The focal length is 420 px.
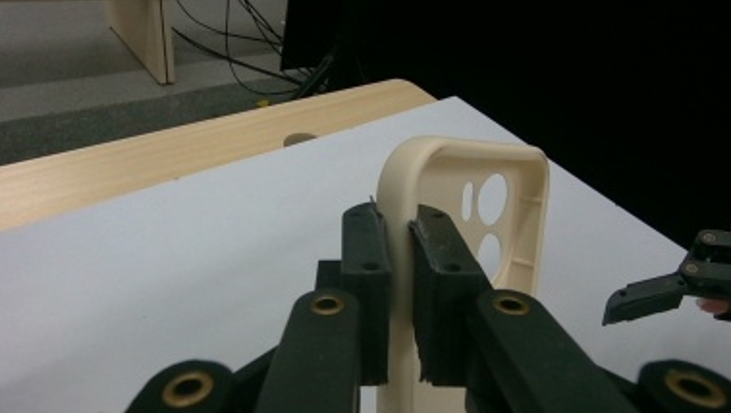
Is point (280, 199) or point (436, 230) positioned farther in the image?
point (280, 199)

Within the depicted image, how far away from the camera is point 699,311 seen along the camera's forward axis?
15.01 inches

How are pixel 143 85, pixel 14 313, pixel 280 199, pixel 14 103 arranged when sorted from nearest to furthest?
pixel 14 313
pixel 280 199
pixel 14 103
pixel 143 85

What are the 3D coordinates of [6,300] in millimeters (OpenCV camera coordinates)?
(-218, 57, 248)

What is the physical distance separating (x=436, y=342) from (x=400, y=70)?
1.340m

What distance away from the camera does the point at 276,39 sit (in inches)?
75.85

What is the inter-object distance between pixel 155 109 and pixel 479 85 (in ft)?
3.679

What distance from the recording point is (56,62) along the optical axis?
5.116 feet

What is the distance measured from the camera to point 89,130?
1337mm

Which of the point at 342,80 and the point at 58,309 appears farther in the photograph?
the point at 342,80

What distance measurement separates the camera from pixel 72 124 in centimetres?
133.9

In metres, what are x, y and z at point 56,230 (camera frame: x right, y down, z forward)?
(-0.220, 0.017, 0.292)

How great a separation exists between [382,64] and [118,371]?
4.269 feet

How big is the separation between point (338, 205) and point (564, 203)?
0.830ft

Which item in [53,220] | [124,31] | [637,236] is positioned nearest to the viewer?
[53,220]

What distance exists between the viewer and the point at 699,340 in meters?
0.357

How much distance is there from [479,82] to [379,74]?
41.1cm

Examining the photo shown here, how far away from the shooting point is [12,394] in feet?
0.703

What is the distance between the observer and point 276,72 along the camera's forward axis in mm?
1841

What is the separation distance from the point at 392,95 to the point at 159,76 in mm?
1353

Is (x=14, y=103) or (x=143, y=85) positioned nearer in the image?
(x=14, y=103)

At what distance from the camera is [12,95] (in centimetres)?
136.9

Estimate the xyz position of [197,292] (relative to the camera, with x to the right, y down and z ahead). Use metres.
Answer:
(-0.115, 0.059, 0.284)
